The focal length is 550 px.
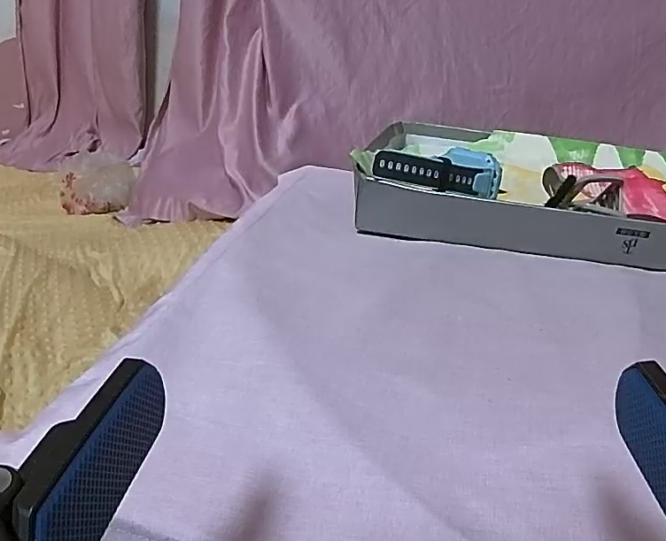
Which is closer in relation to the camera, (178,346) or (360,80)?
(178,346)

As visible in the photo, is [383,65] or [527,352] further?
[383,65]

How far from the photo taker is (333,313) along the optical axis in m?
0.258

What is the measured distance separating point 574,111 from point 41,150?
1.506m

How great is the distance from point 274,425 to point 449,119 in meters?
1.025

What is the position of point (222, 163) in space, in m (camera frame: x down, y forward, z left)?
(-0.202, 1.022, 0.215)

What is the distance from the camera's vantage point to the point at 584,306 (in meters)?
0.274

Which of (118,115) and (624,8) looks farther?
(118,115)

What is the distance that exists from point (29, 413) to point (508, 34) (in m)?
1.093

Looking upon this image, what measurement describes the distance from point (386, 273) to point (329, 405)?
0.118 metres

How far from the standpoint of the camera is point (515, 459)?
17.3 centimetres

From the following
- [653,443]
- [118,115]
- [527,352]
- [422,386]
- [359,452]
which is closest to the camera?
[653,443]

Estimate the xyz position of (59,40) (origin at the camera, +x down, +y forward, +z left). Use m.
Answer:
(-0.694, 1.463, 0.888)

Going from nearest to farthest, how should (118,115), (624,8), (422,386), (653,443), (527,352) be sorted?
(653,443) → (422,386) → (527,352) → (624,8) → (118,115)

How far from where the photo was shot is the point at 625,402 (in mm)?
102

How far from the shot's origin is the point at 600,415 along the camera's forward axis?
7.60 inches

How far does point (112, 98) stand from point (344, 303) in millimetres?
1425

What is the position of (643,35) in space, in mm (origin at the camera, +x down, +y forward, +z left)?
(-504, 971, -674)

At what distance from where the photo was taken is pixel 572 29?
1005 mm

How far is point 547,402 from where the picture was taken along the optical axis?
0.202 m

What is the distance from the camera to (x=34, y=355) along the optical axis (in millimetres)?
608

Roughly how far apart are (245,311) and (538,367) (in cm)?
13.4

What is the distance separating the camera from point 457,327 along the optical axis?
0.253 m
